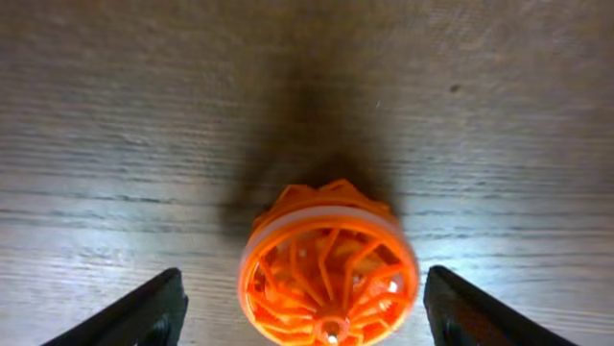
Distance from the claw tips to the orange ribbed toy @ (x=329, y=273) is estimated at 0.017 metres.
